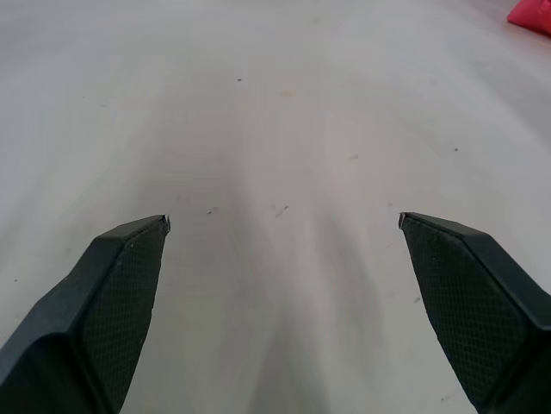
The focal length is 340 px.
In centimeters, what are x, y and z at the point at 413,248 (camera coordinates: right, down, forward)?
(4.1, 1.2, 9.7)

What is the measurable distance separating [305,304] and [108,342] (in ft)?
0.291

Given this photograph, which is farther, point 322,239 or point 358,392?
point 322,239

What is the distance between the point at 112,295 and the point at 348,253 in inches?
4.47

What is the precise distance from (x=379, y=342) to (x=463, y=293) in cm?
6.6

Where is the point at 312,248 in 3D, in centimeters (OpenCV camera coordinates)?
(2.0, 1.9, 15.8)

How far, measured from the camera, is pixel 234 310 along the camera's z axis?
13.4 centimetres

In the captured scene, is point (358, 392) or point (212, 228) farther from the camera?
point (212, 228)

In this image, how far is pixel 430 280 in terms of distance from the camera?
0.086m

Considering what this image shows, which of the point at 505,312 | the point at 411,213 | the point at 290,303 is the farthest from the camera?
the point at 290,303

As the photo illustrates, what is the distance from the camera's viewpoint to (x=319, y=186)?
0.187 meters

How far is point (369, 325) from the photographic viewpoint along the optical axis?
134 mm

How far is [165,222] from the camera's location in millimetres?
100

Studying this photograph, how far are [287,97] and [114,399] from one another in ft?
0.727

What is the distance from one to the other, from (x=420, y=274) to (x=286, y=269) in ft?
0.221

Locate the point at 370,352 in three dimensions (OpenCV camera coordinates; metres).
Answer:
(0.038, 0.054, 0.127)

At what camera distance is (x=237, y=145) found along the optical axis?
8.10 inches

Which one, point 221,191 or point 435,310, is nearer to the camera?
point 435,310

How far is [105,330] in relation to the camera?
0.207 ft

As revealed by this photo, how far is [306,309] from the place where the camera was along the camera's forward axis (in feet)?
0.452

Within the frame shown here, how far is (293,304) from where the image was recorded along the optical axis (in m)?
0.138

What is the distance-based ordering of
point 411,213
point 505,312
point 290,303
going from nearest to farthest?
point 505,312
point 411,213
point 290,303
